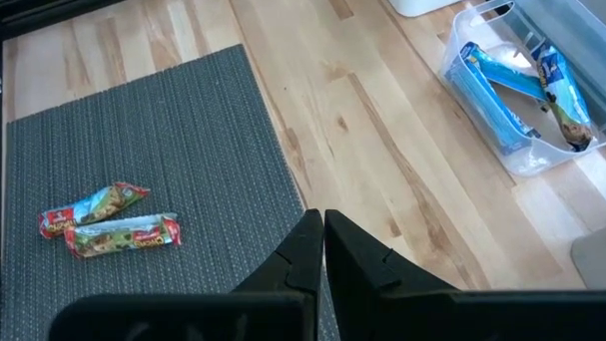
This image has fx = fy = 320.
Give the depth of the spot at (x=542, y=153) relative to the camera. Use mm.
Approximately 356 mm.

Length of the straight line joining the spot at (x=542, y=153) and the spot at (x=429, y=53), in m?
0.191 m

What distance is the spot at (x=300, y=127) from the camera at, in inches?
Its depth is about 16.5 in.

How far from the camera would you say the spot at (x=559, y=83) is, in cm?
It's roughly 36.0 cm from the lens.

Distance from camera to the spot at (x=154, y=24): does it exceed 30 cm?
Yep.

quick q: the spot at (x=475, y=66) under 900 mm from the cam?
Yep.

